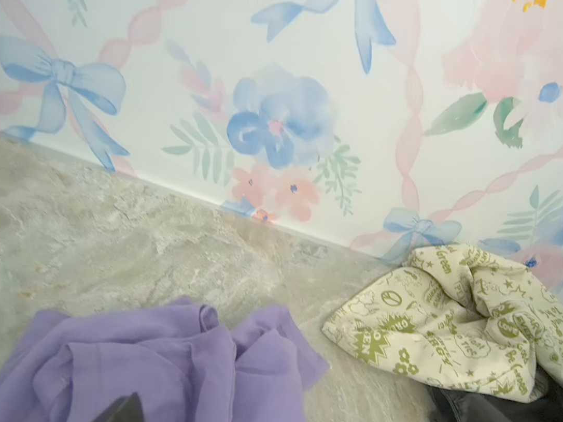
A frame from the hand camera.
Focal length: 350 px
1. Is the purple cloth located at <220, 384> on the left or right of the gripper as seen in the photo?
left
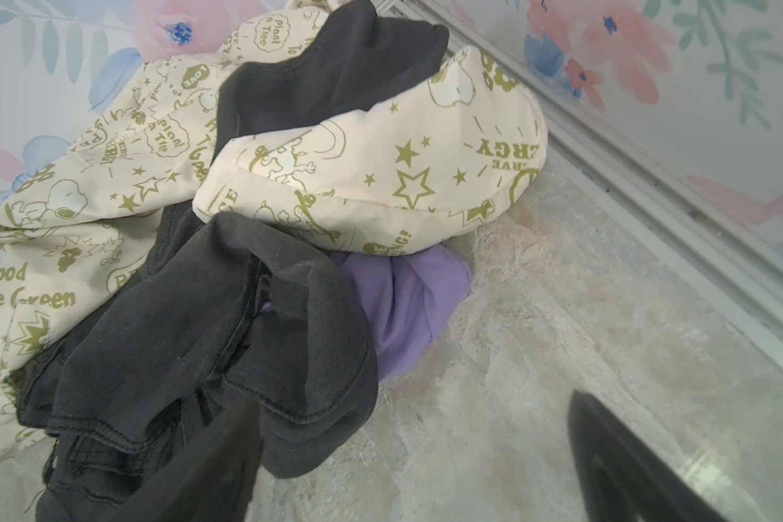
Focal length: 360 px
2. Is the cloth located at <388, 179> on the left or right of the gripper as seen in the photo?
left
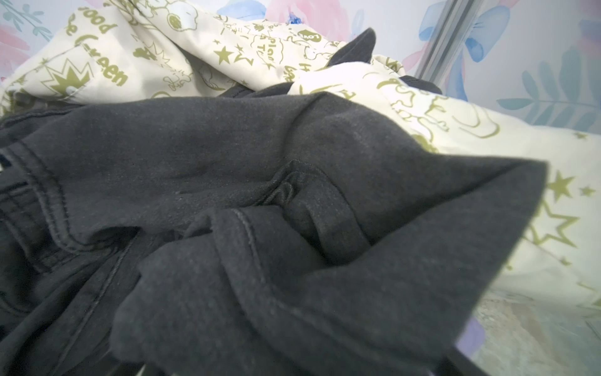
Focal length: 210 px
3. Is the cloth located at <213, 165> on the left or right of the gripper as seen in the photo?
left
